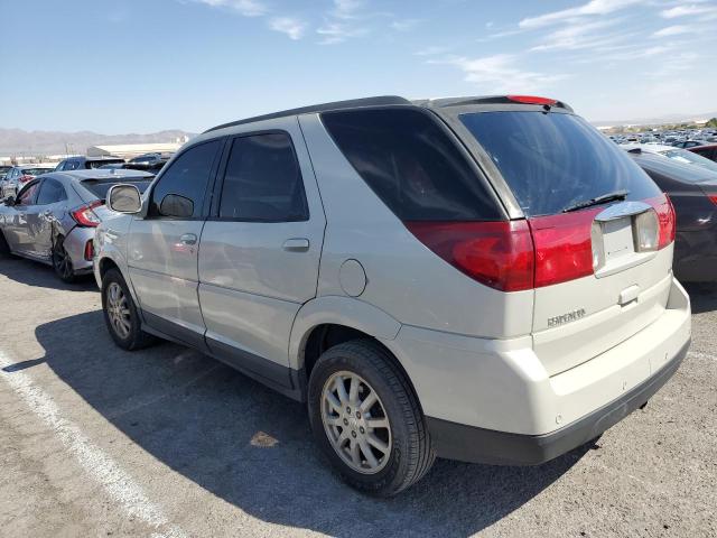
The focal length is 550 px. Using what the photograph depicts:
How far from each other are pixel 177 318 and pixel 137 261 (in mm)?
723

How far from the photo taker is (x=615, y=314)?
8.02ft

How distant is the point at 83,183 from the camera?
787cm

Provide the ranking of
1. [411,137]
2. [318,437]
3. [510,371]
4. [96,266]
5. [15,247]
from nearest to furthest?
[510,371] < [411,137] < [318,437] < [96,266] < [15,247]

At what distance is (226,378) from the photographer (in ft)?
14.2

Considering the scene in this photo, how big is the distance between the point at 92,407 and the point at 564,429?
3.23 metres

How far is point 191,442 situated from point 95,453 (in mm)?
545

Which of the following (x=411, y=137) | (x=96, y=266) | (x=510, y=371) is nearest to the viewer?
(x=510, y=371)

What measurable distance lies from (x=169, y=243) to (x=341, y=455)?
6.59 feet

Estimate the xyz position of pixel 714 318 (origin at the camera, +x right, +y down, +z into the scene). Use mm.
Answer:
(3208, 450, 4988)

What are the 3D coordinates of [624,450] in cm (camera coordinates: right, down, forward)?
(143, 97, 298)

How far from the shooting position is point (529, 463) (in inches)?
86.1

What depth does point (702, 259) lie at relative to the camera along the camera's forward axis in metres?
4.93

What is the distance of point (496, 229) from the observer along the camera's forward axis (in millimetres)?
2092

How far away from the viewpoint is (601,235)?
232 cm

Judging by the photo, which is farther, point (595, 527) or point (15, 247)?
point (15, 247)

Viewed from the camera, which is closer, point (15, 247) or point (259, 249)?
point (259, 249)

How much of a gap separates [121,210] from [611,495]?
381cm

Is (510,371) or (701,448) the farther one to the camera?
(701,448)

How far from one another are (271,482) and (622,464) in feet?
5.96

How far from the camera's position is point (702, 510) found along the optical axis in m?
2.47

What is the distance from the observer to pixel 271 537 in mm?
2479

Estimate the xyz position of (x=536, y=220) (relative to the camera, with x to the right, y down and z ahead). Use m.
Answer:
(0.69, -0.19, 2.14)
